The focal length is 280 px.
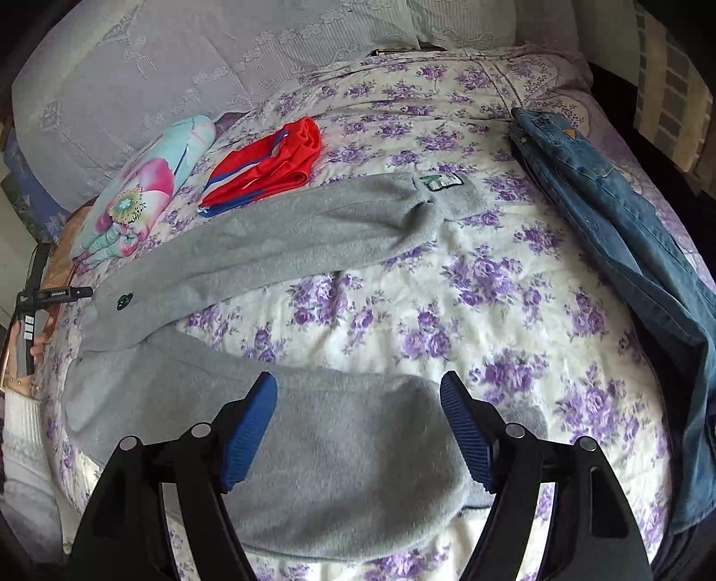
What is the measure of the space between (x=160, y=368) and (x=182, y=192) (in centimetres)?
46.4

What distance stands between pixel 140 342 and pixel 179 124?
628mm

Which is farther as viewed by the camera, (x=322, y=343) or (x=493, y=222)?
(x=493, y=222)

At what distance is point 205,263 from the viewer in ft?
1.10

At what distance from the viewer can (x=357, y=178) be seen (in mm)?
323

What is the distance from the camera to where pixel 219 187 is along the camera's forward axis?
0.40m

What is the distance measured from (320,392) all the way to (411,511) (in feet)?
0.37

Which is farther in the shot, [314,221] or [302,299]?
[314,221]

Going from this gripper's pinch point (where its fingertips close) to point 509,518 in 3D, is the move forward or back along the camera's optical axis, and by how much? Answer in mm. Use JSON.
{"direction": "back", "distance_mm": 89}

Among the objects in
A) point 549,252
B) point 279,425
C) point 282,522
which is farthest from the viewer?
point 549,252

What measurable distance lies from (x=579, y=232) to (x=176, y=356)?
464 millimetres

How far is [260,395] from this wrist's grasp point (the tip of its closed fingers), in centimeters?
5.1

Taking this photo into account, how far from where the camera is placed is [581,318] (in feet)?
0.63

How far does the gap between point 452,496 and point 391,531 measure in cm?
4.6

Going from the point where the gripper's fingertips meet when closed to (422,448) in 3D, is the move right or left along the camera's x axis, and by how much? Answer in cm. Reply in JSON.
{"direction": "right", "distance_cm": 3.8}

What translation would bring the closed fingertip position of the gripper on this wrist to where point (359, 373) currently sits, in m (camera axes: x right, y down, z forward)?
(-0.001, 0.017, 0.081)

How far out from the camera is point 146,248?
412 mm

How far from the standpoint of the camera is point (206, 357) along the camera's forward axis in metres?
0.25

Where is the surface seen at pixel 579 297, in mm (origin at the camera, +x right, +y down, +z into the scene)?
(210, -7, 202)

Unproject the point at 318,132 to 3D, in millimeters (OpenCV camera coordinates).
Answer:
(-74, -309, 422)

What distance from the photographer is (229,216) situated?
1.142 ft

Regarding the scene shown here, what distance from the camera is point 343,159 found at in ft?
1.33

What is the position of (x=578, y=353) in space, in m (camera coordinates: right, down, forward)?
(0.188, 0.042, 0.179)

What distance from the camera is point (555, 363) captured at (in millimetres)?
181

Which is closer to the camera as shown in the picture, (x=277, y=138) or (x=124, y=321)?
(x=124, y=321)

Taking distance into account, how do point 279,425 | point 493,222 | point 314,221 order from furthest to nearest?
point 314,221
point 493,222
point 279,425

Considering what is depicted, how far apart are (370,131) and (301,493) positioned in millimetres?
517
